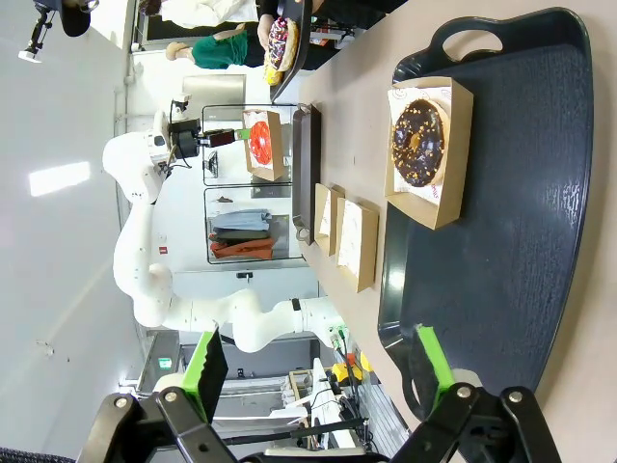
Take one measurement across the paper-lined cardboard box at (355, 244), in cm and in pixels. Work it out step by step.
True size ≈ 14.8 cm
Edges: (353, 286), (358, 204)
Size in pixels = √((358 - 353)² + (286 - 204)²) = 82 px
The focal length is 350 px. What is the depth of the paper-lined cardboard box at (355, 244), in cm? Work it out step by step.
Depth = focal length · true size / size in pixels = 350 · 14.8 / 82 = 63.2 cm
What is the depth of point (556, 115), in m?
0.197
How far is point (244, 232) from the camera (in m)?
4.470
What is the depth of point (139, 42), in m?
3.720
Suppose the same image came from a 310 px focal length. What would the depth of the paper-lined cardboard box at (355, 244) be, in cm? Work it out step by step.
Depth = focal length · true size / size in pixels = 310 · 14.8 / 82 = 56.0 cm
